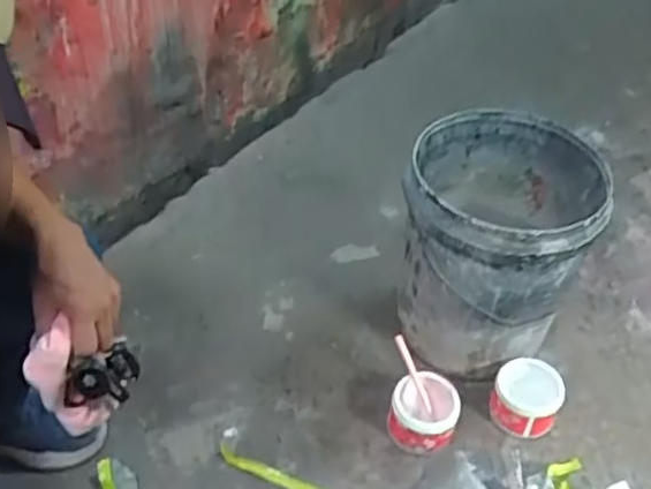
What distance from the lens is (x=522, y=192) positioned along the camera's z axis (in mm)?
1363

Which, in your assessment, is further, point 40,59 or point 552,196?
point 40,59

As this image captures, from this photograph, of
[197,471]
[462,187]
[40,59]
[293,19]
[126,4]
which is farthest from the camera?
[293,19]

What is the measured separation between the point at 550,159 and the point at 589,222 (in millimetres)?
182

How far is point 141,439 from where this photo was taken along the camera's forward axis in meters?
1.219

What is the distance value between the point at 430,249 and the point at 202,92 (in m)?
0.949

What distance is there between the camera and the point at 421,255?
3.878ft

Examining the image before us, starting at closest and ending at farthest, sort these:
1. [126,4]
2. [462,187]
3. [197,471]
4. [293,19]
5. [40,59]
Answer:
[197,471], [462,187], [40,59], [126,4], [293,19]

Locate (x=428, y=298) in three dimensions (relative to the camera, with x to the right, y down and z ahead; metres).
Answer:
(0.173, 0.091, 1.272)

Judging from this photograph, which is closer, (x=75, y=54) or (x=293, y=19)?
(x=75, y=54)

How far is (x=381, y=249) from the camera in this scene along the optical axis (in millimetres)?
1564

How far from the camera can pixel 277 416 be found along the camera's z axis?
4.103 ft

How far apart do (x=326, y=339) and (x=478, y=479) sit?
40.1 centimetres

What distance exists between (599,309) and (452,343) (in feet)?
1.246

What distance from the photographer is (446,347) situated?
4.302 feet

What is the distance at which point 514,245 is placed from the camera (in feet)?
3.530

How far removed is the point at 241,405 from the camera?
4.271 feet

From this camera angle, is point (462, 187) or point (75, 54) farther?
point (75, 54)

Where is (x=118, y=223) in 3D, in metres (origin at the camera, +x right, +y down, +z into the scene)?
(-0.528, -0.054, 1.877)

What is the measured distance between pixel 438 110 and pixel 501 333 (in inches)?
39.98

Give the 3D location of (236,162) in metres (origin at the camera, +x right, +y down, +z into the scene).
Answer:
(-0.208, -0.193, 1.743)

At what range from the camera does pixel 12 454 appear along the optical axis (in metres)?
1.154

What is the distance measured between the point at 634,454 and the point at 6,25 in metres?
1.177
